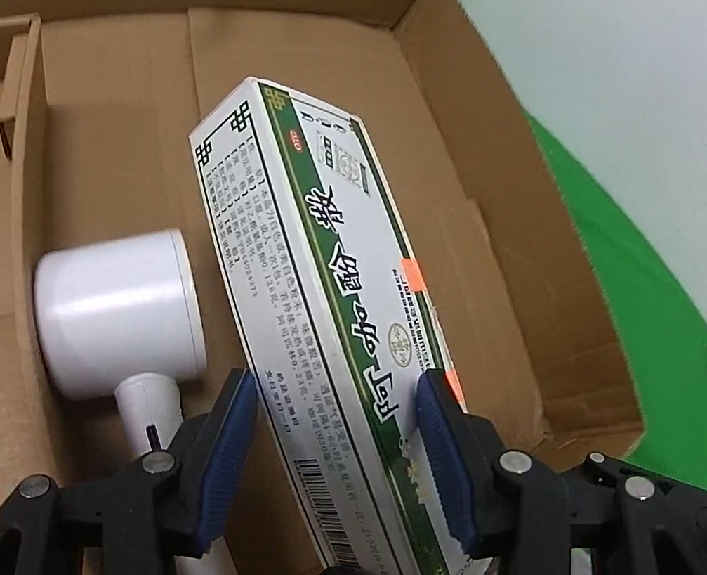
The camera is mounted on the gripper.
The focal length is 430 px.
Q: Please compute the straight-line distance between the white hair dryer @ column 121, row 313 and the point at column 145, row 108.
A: 134 mm.
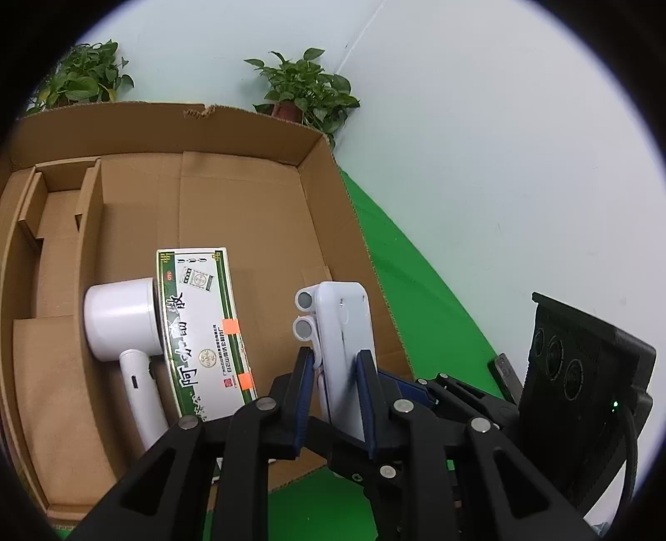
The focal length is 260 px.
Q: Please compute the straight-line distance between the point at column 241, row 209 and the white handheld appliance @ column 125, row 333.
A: 189 mm.
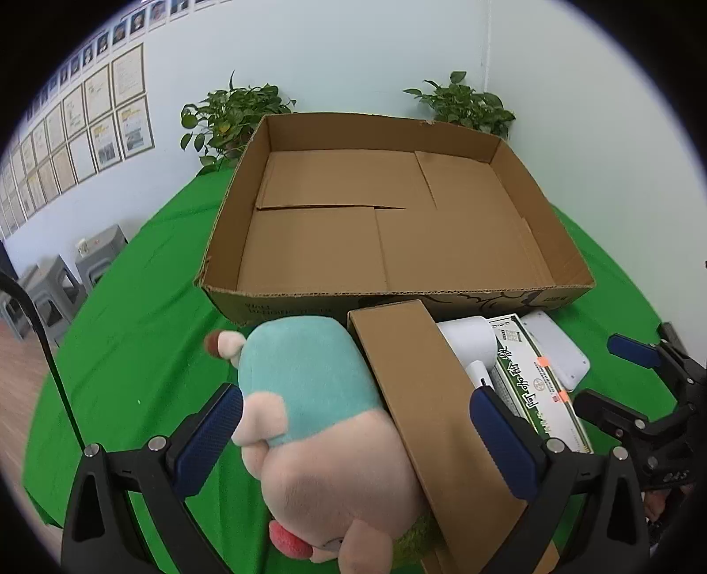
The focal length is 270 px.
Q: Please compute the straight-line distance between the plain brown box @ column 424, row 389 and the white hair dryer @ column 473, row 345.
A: 75 mm.
